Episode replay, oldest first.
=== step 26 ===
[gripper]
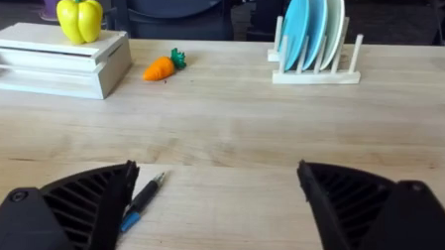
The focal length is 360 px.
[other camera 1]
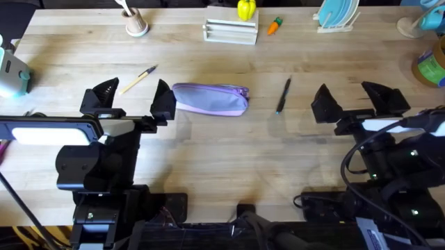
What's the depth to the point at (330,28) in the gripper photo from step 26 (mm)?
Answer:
The estimated depth of the point at (330,28) in the gripper photo from step 26 from the camera is 490 millimeters.
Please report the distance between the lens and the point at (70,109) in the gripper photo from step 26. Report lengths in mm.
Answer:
The point at (70,109) in the gripper photo from step 26 sits 481 millimeters from the camera.
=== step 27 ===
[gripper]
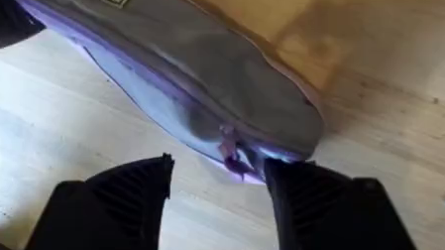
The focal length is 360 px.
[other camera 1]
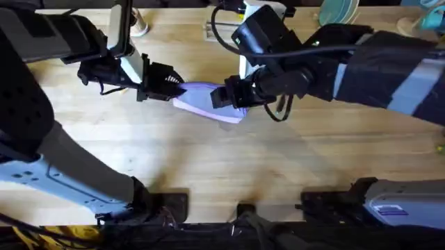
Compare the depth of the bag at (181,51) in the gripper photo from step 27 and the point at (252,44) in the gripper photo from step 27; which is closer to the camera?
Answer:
Between the bag at (181,51) in the gripper photo from step 27 and the point at (252,44) in the gripper photo from step 27, the one more in the foreground is the bag at (181,51) in the gripper photo from step 27.
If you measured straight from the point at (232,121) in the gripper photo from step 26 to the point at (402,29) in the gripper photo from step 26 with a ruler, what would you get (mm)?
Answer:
As the crow flies, the point at (232,121) in the gripper photo from step 26 to the point at (402,29) in the gripper photo from step 26 is 2667 millimeters.
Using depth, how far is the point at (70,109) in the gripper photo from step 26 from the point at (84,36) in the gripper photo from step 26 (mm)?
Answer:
The point at (70,109) in the gripper photo from step 26 and the point at (84,36) in the gripper photo from step 26 sit about 105 millimeters from each other.
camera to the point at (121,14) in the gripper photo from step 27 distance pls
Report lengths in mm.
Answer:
The estimated depth of the point at (121,14) in the gripper photo from step 27 from the camera is 219 millimeters.
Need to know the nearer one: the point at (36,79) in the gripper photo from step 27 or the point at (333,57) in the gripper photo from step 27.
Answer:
The nearer to the camera, of the point at (36,79) in the gripper photo from step 27 and the point at (333,57) in the gripper photo from step 27, is the point at (333,57) in the gripper photo from step 27.
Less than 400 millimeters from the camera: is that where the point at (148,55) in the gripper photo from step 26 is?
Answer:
no
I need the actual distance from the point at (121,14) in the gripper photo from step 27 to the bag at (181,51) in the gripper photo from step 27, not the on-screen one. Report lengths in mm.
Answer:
Taking depth into account, the point at (121,14) in the gripper photo from step 27 and the bag at (181,51) in the gripper photo from step 27 are 42 millimeters apart.
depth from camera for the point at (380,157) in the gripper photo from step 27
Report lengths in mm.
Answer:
Seen from the camera, the point at (380,157) in the gripper photo from step 27 lies at a depth of 257 millimeters.
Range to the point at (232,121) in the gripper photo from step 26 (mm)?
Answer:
The point at (232,121) in the gripper photo from step 26 lies at roughly 466 millimeters from the camera.
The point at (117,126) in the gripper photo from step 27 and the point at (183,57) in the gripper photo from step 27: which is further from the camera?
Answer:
Comparing how far the point at (117,126) in the gripper photo from step 27 and the point at (183,57) in the gripper photo from step 27 are from the camera, the farther is the point at (117,126) in the gripper photo from step 27.
